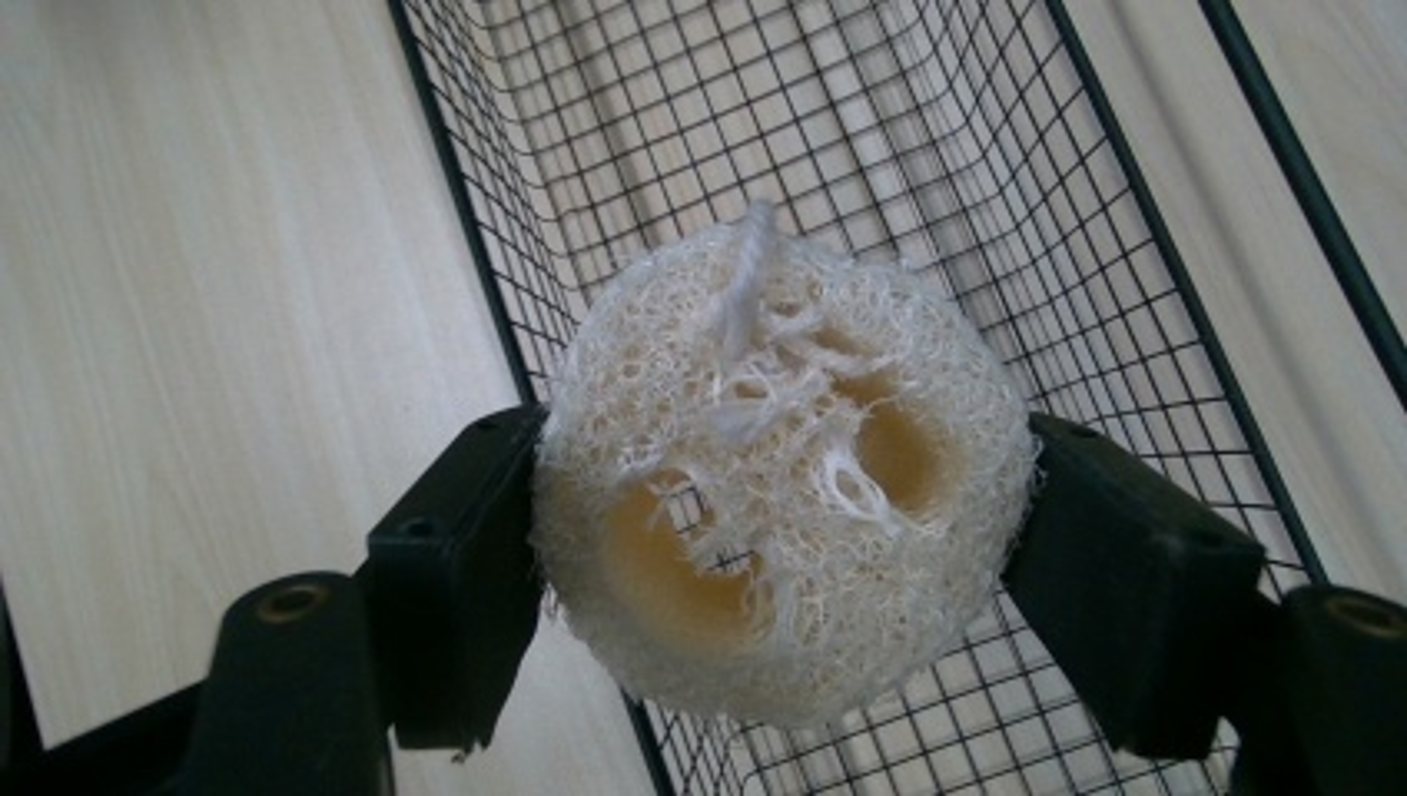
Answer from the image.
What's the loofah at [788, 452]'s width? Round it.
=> Just about 6 cm.
